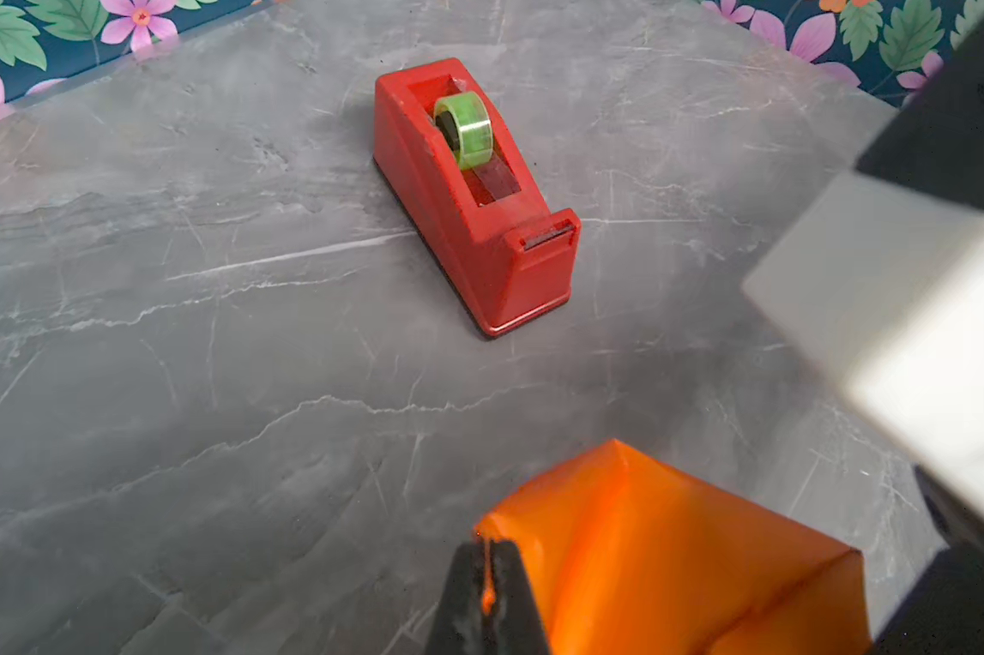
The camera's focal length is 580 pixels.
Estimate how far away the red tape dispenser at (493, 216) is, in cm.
33.4
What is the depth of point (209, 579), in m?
0.24
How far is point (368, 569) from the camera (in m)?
0.25
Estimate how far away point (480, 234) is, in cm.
30.6
